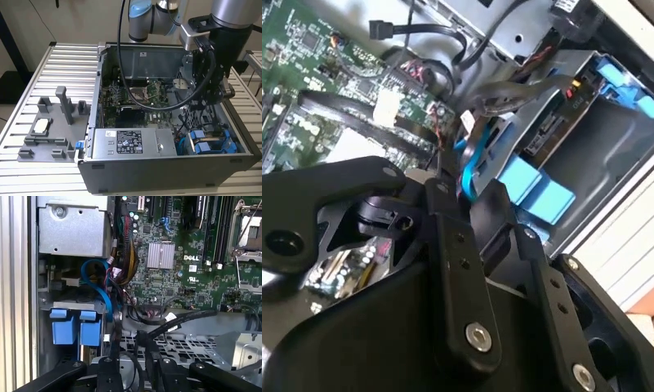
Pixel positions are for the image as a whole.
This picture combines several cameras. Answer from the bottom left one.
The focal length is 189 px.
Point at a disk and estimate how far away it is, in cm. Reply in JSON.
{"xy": [66, 328], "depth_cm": 20.4}
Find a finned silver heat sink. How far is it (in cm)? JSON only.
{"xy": [161, 255], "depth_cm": 31.5}
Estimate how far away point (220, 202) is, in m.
0.290
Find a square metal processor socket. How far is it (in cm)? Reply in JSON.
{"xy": [251, 231], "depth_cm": 31.3}
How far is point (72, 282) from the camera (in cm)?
24.8
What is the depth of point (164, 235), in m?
0.316
